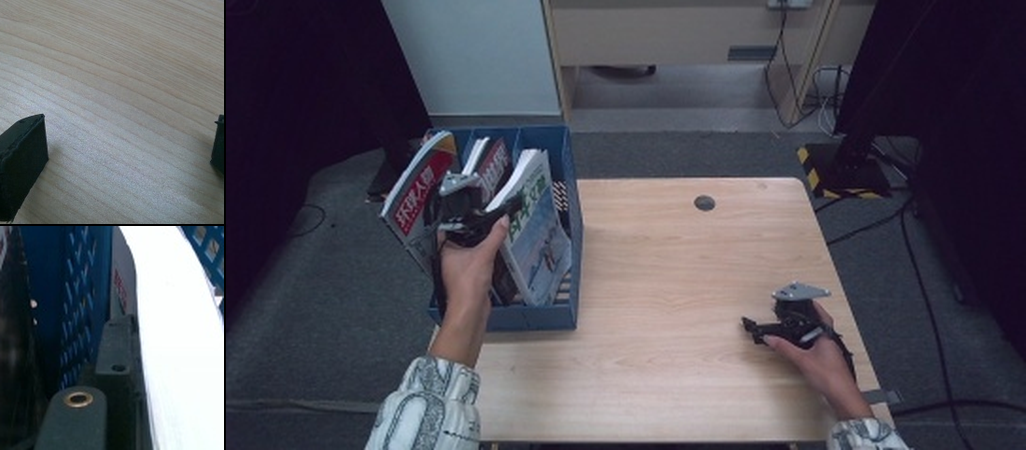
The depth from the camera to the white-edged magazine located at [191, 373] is 77 millimetres.
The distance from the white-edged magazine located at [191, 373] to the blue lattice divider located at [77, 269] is 127 millimetres.
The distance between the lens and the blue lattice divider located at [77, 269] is 190 millimetres.
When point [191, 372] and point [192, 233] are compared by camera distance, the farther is point [192, 233].
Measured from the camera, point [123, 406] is 79 millimetres away.
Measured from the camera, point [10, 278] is 184 millimetres away.
